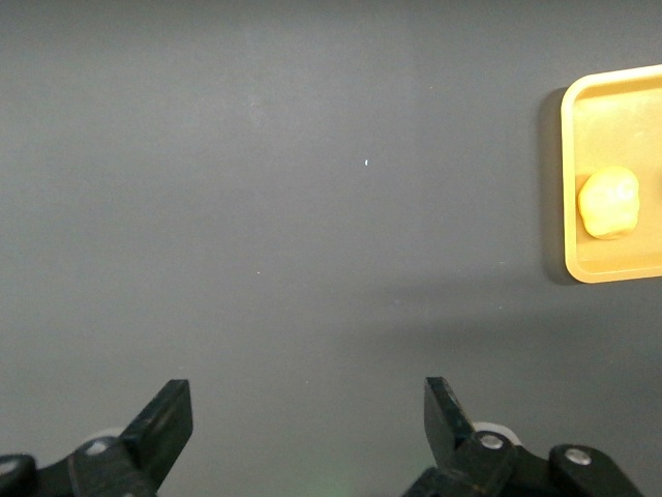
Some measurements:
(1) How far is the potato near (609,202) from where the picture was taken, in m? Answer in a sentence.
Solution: The photo places the potato near (609,202) at a depth of 0.492 metres.
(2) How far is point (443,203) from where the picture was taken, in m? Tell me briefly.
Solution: The photo places point (443,203) at a depth of 0.547 metres.
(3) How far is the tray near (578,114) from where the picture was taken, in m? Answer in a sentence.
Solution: The photo places the tray near (578,114) at a depth of 0.515 metres.
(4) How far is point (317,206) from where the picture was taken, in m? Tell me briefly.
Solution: The photo places point (317,206) at a depth of 0.558 metres.
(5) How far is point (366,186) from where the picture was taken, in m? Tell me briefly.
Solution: The photo places point (366,186) at a depth of 0.549 metres.
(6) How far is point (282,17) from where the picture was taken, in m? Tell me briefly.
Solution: The photo places point (282,17) at a depth of 0.516 metres.
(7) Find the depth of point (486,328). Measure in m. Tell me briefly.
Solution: The depth of point (486,328) is 0.576 metres.
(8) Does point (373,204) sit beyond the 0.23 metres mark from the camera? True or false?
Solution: True.
